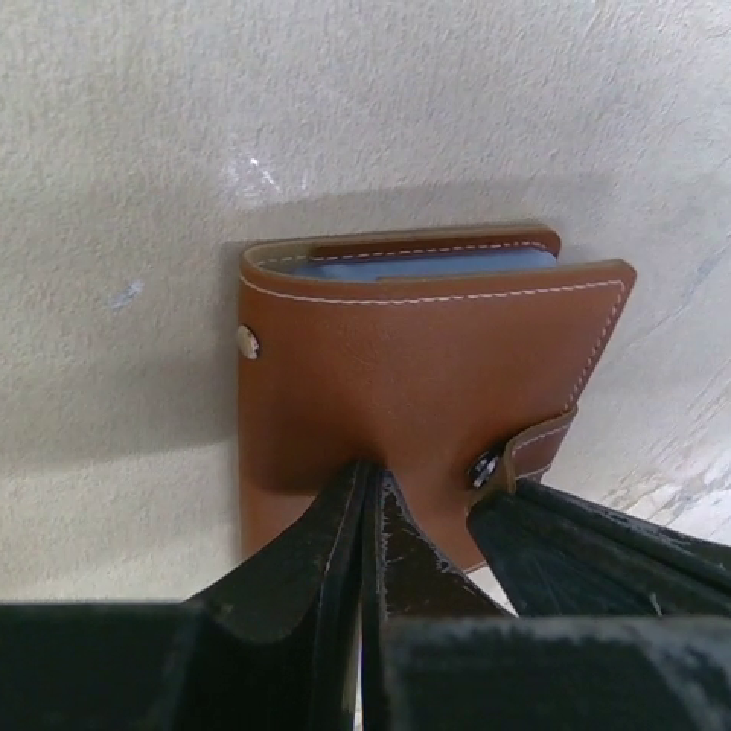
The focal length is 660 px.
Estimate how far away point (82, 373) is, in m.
0.121
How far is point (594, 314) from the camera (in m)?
0.139
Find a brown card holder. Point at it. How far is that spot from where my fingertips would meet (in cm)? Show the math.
Where the fingertips would meet: at (366, 479), depth: about 14.8 cm
Brown card holder: at (407, 372), depth: about 13.0 cm
Ahead = object depth - fingertip depth = 13.0 - 14.8 = -1.8 cm
Right of the fingertips: about 0.9 cm
Down from the fingertips: about -2.4 cm
Total distance = sqrt(ahead^2 + right^2 + down^2) = sqrt((-1.8)^2 + 0.9^2 + (-2.4)^2) = 3.1 cm
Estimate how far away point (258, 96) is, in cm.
10.4
